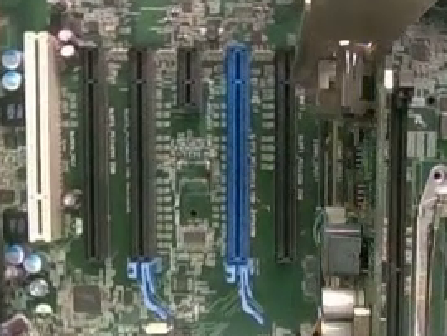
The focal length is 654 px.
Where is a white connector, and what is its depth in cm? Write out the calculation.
Location: (38, 154)
Edges: (40, 31), (46, 240)
Size in the image = sqrt((46 - 40)^2 + (240 - 31)^2) = 209 px
Physical size: about 8.5 cm
Distance = focal length * physical size / size in the image = 654 * 8.5 / 209 = 26.6 cm
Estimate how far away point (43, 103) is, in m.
0.27
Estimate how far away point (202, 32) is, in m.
0.28
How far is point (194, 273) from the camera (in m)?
0.28
